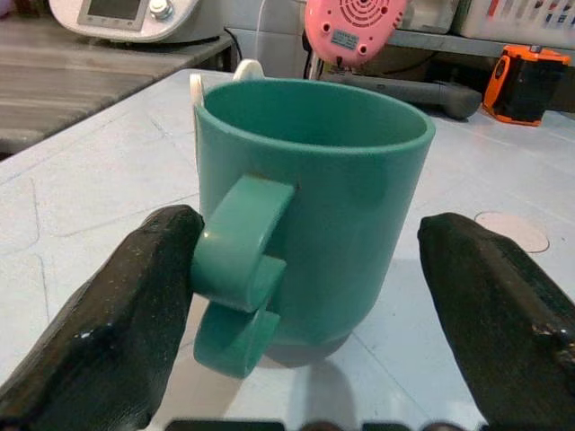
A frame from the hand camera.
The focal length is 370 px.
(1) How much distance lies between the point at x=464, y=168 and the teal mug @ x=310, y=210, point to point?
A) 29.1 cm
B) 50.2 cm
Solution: A
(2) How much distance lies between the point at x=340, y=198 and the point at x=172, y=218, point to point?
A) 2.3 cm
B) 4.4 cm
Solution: B
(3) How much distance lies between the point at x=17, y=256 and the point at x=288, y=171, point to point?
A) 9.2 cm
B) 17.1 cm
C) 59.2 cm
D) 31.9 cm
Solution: B
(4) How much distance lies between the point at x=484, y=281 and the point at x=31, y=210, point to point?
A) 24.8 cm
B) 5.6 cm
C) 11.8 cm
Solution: A
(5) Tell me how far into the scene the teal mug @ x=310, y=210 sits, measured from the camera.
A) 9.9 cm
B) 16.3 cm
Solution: A
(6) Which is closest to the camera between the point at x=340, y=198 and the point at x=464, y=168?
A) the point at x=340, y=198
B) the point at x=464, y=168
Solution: A
